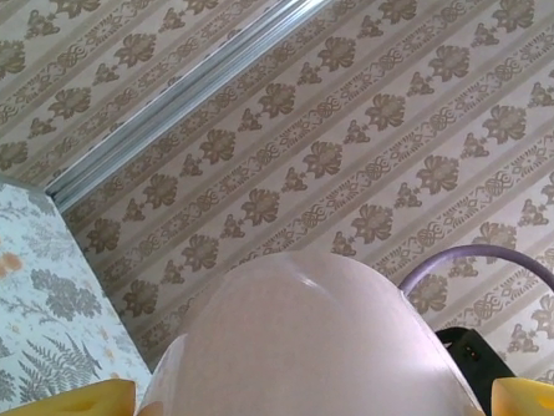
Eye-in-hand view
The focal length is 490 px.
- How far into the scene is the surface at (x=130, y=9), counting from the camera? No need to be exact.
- Roughly 71 centimeters.
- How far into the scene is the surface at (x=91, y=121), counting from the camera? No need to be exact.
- Roughly 85 centimeters.
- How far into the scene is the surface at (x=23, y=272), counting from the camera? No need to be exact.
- Roughly 67 centimeters.
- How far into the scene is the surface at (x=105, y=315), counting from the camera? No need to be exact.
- Roughly 77 centimeters.
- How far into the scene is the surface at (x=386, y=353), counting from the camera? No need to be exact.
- Roughly 8 centimeters.
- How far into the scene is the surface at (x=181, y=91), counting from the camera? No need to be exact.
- Roughly 90 centimeters.
